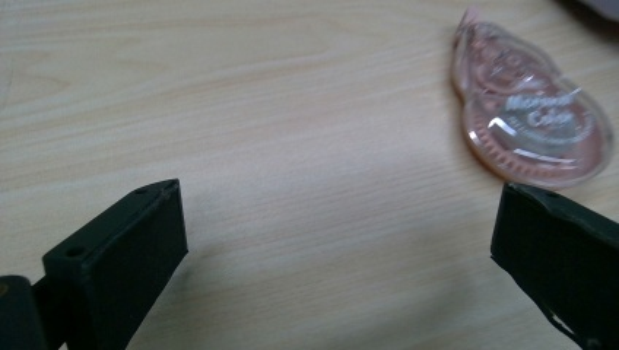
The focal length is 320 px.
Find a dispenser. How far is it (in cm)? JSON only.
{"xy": [529, 121], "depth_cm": 11.9}
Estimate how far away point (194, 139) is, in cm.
12.7
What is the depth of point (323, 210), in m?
0.115
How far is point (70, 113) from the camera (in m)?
0.131
